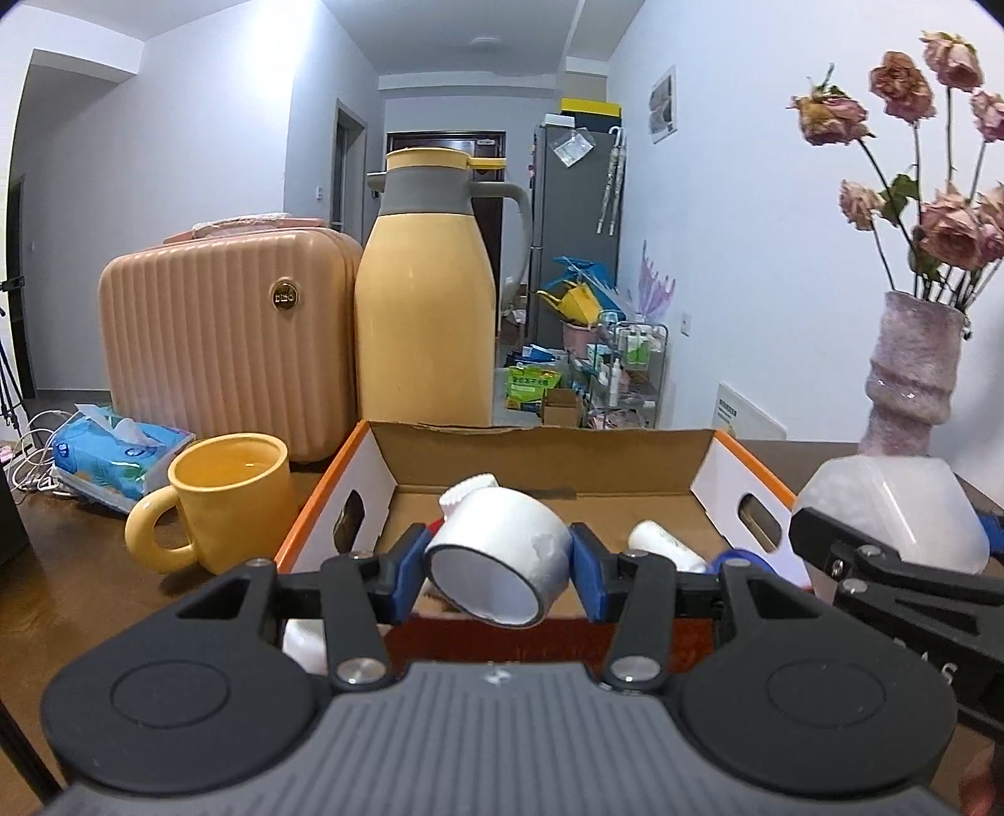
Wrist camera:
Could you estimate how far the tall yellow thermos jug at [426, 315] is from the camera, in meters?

0.401 meters

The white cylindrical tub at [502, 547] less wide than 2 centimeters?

no

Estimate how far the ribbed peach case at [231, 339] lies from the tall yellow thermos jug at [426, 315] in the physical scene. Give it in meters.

0.192 meters

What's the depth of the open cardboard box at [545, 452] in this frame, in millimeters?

413 millimeters

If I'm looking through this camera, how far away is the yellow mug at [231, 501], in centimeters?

26.8 centimeters

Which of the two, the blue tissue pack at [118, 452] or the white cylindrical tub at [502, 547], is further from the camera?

the blue tissue pack

